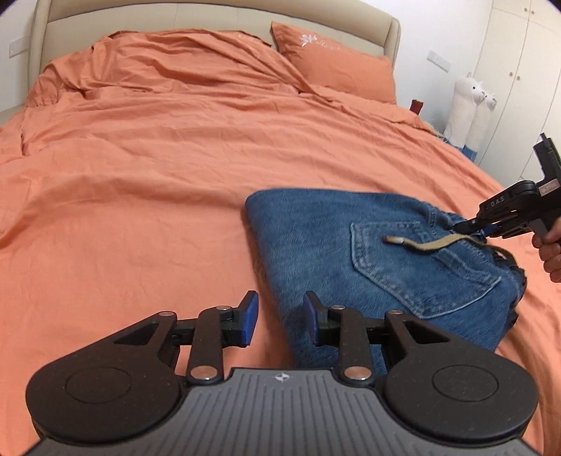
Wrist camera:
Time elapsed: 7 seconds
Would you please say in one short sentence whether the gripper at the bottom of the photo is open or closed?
The gripper is open.
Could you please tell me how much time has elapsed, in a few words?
7 seconds have elapsed
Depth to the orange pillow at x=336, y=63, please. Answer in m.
0.970
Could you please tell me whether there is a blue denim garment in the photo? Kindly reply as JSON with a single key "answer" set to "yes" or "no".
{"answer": "yes"}
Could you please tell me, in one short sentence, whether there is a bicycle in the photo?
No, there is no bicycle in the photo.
